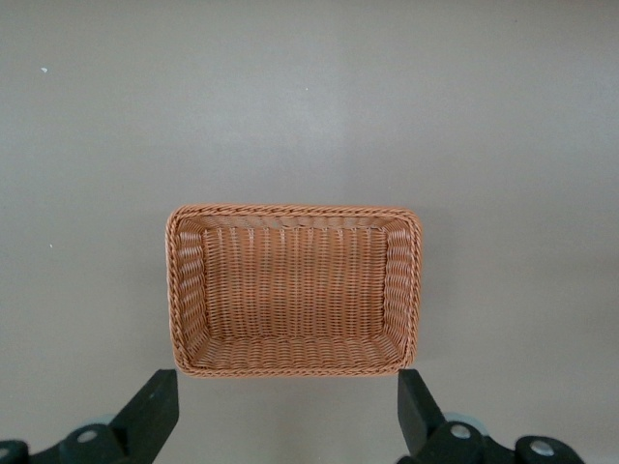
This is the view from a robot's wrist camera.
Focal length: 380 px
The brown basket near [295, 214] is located 34 centimeters from the end effector's fingertips.
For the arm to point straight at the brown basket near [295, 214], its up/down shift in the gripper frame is 6 centimeters up.
